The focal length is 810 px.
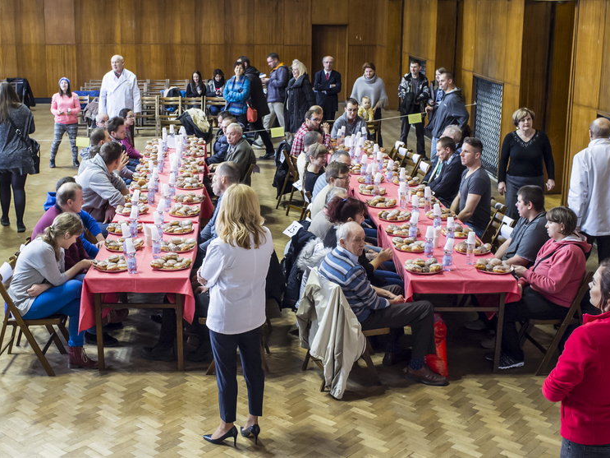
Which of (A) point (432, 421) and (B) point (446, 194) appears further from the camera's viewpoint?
(B) point (446, 194)

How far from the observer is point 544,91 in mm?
11614

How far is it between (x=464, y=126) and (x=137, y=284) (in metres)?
6.67

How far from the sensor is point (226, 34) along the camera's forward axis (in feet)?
69.3

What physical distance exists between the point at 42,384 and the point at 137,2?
16319 millimetres

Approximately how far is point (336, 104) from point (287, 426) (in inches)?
419

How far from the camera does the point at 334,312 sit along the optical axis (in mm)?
5693

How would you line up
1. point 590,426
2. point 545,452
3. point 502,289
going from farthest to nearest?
point 502,289 → point 545,452 → point 590,426

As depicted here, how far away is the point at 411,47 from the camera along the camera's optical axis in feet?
61.7

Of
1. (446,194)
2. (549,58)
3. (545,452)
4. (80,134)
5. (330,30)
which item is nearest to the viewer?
(545,452)

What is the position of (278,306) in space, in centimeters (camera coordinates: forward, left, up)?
(721, 23, -68)

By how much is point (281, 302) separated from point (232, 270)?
2000 mm

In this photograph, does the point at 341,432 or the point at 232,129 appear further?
the point at 232,129

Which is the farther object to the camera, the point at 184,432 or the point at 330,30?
the point at 330,30

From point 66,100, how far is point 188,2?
8094mm

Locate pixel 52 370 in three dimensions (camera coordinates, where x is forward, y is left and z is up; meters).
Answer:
(6.29, 1.94, -1.09)

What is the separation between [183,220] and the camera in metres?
7.44

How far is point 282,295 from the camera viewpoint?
6.91 meters

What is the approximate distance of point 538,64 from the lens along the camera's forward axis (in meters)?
11.5

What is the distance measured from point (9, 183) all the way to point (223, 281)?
6.11 metres

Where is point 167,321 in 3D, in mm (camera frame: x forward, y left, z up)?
(6534, 1104, -743)

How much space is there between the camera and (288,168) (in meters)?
11.0

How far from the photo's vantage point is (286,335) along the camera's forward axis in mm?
7018
